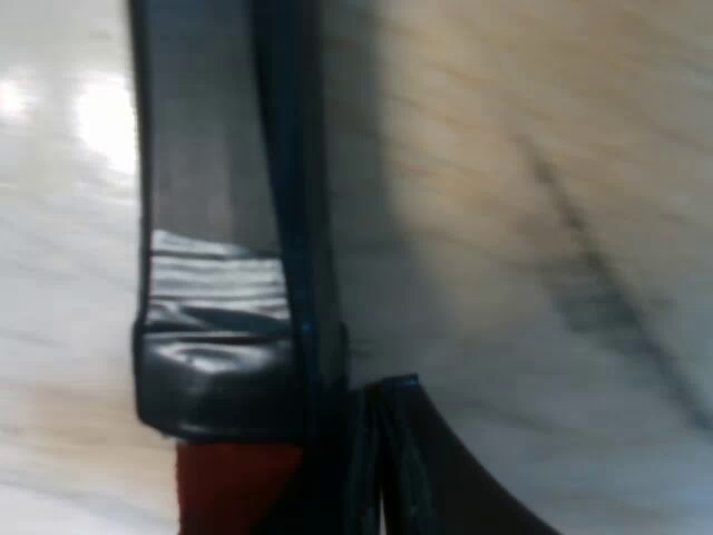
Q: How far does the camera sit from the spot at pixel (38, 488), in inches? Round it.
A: approx. 5in
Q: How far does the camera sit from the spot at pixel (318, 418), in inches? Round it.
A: approx. 4in
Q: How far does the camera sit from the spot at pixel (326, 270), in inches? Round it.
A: approx. 4in
